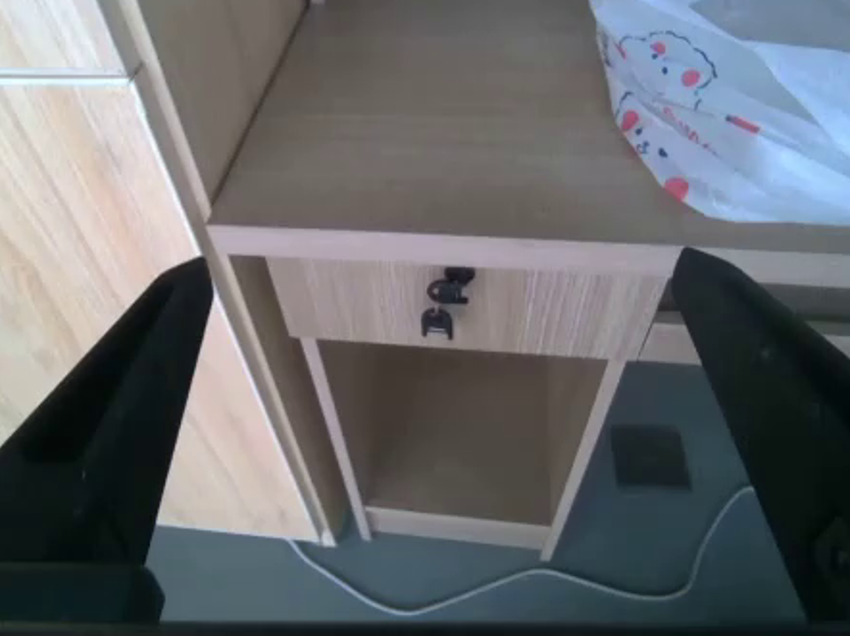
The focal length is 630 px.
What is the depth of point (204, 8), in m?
0.417
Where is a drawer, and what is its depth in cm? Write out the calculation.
Pixel: (541, 312)
Opposite edges: (279, 299), (650, 318)
Size in the image = sqrt((650 - 279)^2 + (318 - 299)^2) = 371 px
Actual size ≈ 28.7 cm
Distance from the camera = focal length * actual size / size in the image = 630 * 28.7 / 371 = 48.7 cm
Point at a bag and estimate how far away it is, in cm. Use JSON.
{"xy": [797, 52], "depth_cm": 34.1}
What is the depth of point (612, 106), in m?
0.477
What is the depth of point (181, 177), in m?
0.421
